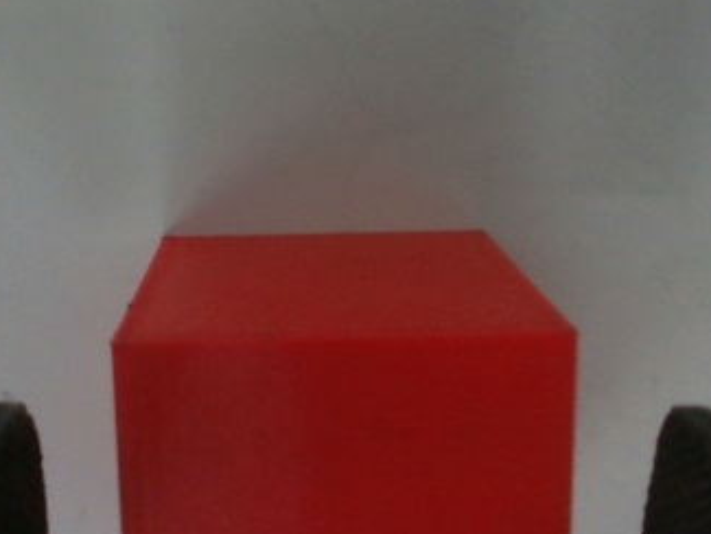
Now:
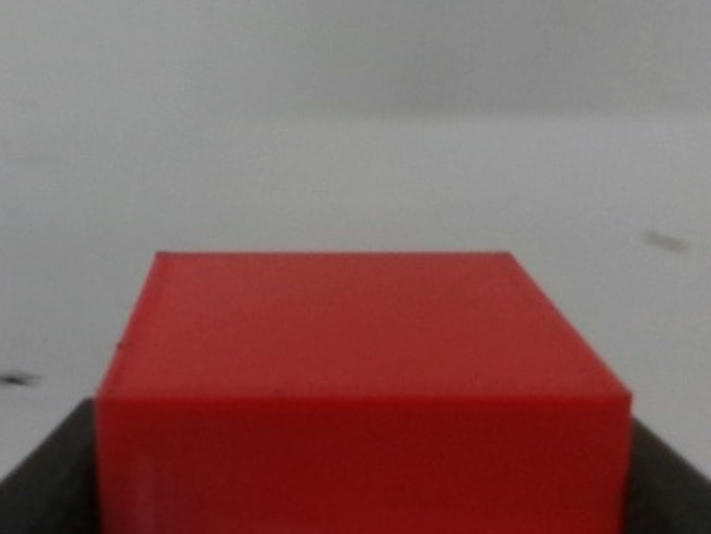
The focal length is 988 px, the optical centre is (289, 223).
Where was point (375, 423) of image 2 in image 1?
moved
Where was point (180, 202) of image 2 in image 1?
out of view
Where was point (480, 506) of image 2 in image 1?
moved
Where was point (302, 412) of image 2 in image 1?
moved
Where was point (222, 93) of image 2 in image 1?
out of view
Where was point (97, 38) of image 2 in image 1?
out of view
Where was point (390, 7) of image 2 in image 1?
out of view
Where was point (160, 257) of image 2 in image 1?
moved
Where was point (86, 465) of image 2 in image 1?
on the gripper
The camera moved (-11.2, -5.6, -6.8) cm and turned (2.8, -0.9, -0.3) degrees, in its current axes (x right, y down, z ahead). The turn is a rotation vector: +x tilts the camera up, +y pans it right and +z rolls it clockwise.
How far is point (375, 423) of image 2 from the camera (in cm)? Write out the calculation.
Match in image 1: it moved, so can't triangulate
Depth by eye ≈ 9.6 cm
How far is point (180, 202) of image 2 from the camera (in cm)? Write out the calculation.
Match in image 1: out of view, so can't triangulate
Depth by eye ≈ 21.1 cm
